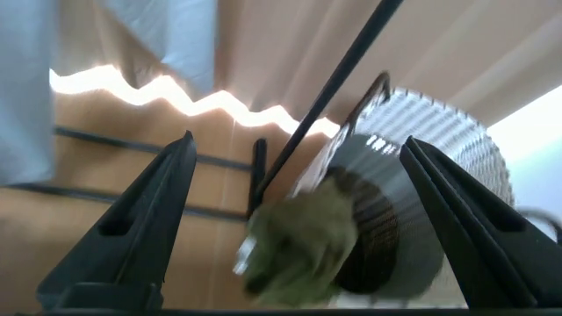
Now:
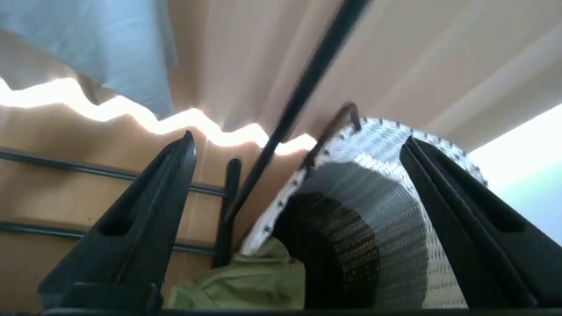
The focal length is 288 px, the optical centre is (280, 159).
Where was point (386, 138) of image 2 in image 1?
[409, 110]
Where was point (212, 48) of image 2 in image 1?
[248, 33]
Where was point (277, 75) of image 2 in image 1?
[304, 58]
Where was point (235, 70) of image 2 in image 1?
[266, 54]
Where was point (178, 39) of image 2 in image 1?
[218, 24]
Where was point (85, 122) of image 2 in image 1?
[124, 106]
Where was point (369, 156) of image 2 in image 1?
[392, 129]
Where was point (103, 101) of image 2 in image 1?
[142, 85]
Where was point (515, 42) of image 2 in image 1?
[521, 23]
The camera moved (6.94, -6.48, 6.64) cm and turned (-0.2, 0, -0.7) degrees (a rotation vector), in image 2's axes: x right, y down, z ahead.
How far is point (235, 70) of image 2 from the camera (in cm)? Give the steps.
In image 1: (266, 54)
Lens distortion: small
With the camera's turn undone = (266, 54) rotated by (0.2, 0, 0.7) degrees = (267, 53)
Disparity in x = 267 - 235 = 32 px
Pixels from centre = 267 - 280 = -13 px
Depth = (focal length × move right - pixels from centre × move ahead) / disparity = (288 × 6.94 - (-13) × 6.64) / 32 = (1998.72 - (-86.32)) / 32 = 2085.04 / 32 = 65.2 cm
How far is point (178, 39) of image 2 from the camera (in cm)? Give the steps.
In image 1: (218, 24)
Lens distortion: small
With the camera's turn undone = (218, 24) rotated by (0.2, 0, 0.7) degrees = (220, 22)
Disparity in x = 220 - 178 = 42 px
Pixels from centre = 220 - 280 = -60 px
Depth = (focal length × move right - pixels from centre × move ahead) / disparity = (288 × 6.94 - (-60) × 6.64) / 42 = (1998.72 - (-398.4)) / 42 = 2397.12 / 42 = 57.1 cm
